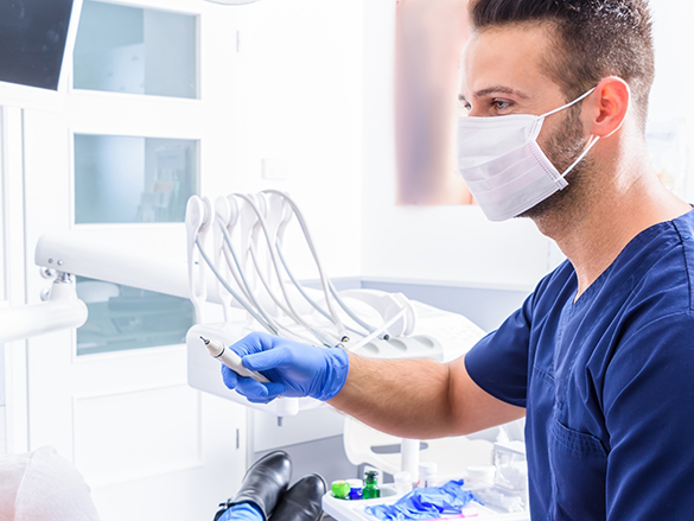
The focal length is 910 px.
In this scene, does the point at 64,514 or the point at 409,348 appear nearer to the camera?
the point at 64,514

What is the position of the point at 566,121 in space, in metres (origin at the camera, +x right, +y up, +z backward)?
(0.29, 0.19, -1.27)

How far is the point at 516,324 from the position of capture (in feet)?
4.93

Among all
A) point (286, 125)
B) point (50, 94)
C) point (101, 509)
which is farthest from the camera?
point (286, 125)

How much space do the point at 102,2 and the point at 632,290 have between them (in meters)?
2.49

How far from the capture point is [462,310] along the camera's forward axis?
145 inches

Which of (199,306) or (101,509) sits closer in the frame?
(199,306)

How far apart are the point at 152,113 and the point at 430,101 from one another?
118 cm

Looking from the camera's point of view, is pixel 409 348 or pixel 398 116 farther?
pixel 398 116

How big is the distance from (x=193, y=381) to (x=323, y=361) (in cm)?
21

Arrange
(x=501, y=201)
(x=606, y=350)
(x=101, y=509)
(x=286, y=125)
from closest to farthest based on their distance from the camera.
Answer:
(x=606, y=350)
(x=501, y=201)
(x=101, y=509)
(x=286, y=125)

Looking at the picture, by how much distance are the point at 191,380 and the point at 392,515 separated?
3.40 ft

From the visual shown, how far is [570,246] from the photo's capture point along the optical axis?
4.30ft

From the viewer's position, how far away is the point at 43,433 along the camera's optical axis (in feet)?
9.68

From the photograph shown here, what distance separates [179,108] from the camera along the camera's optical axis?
3306mm

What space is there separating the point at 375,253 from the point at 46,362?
1.62 meters

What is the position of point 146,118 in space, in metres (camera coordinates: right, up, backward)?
(-0.71, 0.50, -3.21)

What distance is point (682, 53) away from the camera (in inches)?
125

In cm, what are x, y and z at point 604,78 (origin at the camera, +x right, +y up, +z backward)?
(34, 24, -125)

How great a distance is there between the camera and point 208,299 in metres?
1.51

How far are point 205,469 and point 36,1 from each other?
7.06 ft

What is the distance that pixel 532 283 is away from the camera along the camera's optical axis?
3471 mm

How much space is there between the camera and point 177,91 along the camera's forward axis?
3.33m
